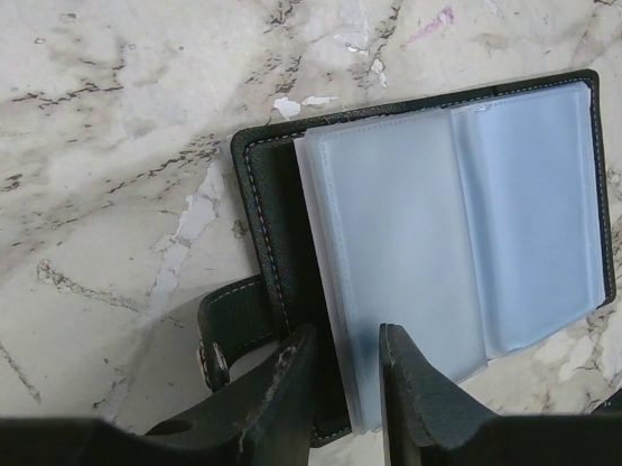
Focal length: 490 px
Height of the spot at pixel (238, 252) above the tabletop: 0in
